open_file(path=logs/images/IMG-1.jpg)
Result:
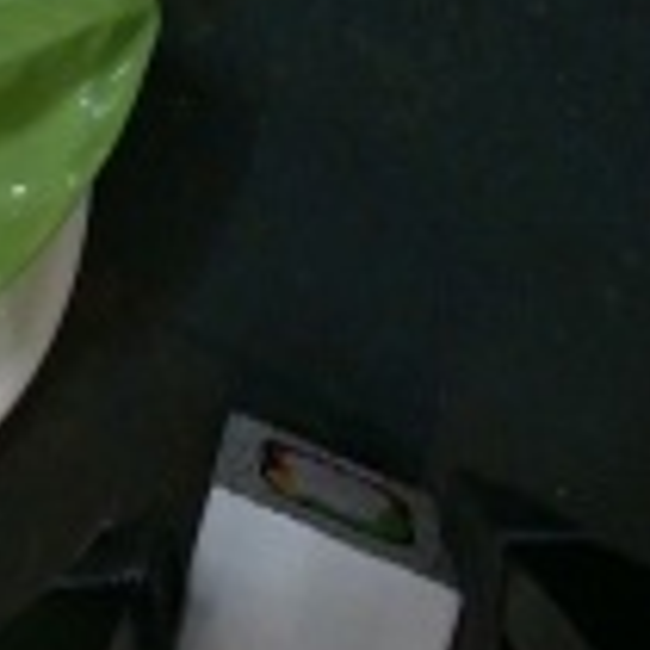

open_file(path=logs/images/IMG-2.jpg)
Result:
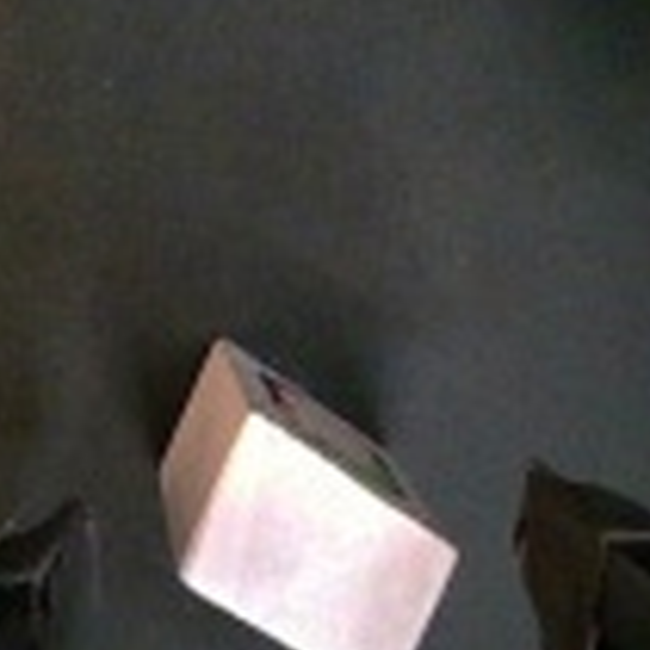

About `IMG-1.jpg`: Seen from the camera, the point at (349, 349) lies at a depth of 17.1 cm.
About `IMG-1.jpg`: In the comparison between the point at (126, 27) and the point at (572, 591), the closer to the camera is the point at (572, 591).
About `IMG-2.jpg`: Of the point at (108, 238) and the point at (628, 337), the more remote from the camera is the point at (628, 337).
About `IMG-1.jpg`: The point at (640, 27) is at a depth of 16.5 cm.
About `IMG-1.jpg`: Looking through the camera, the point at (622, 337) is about 17.0 cm away.
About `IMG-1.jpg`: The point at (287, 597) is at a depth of 12.3 cm.
